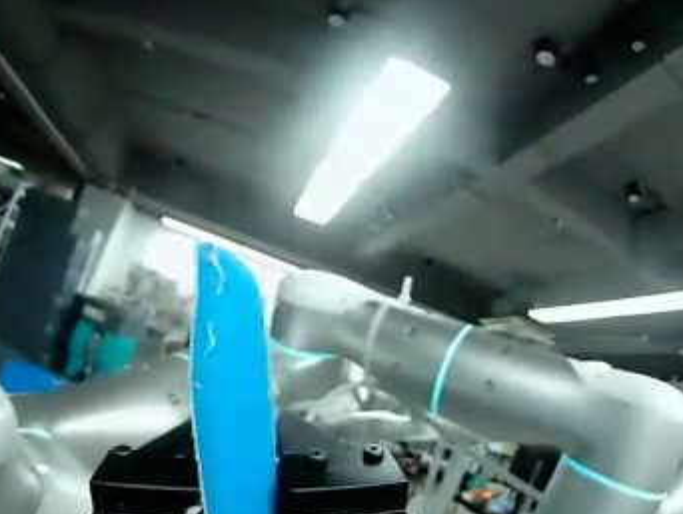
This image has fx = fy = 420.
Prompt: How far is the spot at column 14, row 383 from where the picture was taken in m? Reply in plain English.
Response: The spot at column 14, row 383 has a depth from the camera of 1.06 m.

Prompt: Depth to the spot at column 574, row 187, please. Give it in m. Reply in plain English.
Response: Measured from the camera, the spot at column 574, row 187 is 2.59 m away.

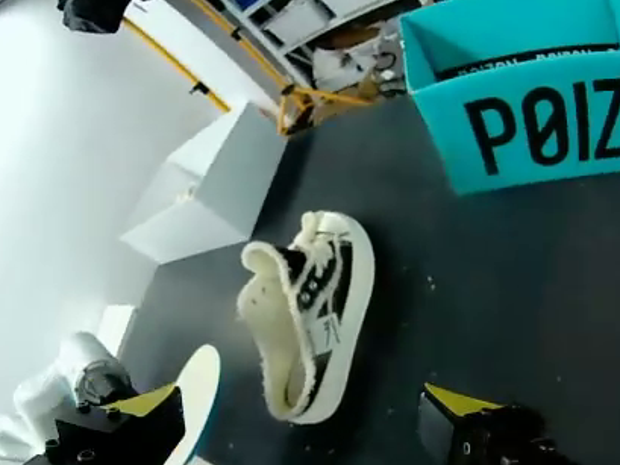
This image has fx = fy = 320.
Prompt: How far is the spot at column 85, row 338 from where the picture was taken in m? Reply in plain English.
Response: The spot at column 85, row 338 has a depth from the camera of 0.44 m.

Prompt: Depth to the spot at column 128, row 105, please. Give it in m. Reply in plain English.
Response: Measured from the camera, the spot at column 128, row 105 is 1.55 m away.

